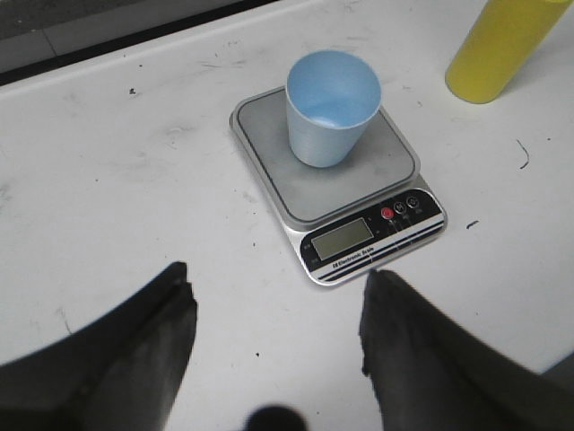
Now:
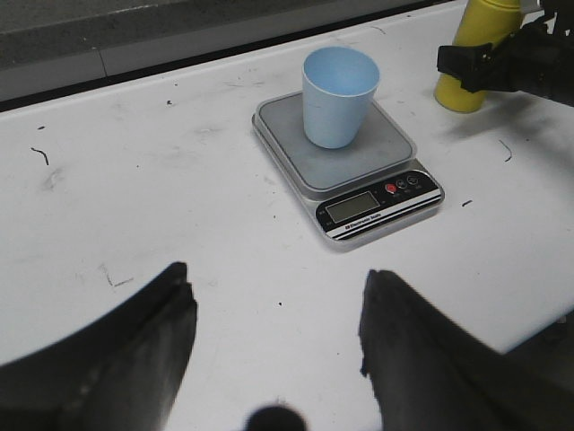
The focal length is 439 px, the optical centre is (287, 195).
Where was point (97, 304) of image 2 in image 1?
hidden
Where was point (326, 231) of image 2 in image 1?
[310, 270]
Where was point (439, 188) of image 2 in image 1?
[442, 212]
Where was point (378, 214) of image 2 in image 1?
[371, 247]
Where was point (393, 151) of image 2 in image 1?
[392, 167]
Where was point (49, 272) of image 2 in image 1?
[0, 320]
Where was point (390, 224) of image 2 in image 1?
[384, 259]
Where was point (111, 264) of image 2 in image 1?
[69, 310]
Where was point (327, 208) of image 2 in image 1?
[313, 241]
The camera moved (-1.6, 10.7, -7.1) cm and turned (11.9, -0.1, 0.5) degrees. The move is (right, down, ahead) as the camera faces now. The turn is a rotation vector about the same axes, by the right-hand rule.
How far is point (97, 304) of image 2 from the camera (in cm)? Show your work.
In image 1: hidden, so can't triangulate
Depth ≈ 38.7 cm
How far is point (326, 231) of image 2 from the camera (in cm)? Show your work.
In image 1: (310, 270)
Lens distortion: small
Without the rotation = (310, 270) rotated by (-11.9, 0.1, -0.5) degrees = (313, 369)
Shift in y = 369 − 231 = 138 px
Pixels from centre = 369 − 195 = 174 px
Depth = (focal length × move down − pixels from centre × move ahead) / shift = (439 × 10.7 − 174 × (-7.1)) / 138 = (4697.3 − (-1235.4)) / 138 = 5932.7 / 138 = 43.0 cm
